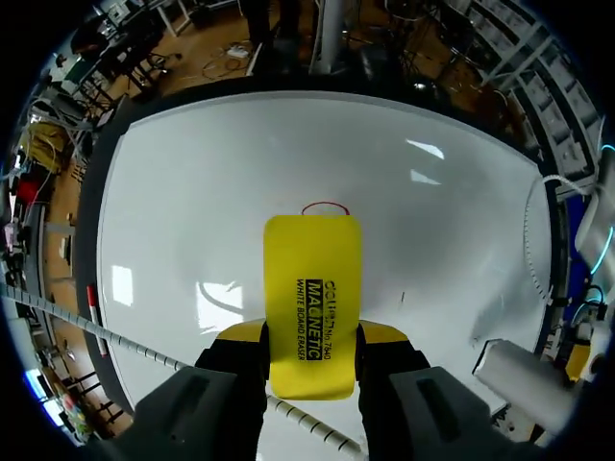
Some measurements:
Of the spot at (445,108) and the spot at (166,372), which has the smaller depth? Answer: the spot at (166,372)
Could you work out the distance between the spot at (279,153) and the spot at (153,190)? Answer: roughly 6.8 in
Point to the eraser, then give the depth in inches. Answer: (312,298), 3.6 in
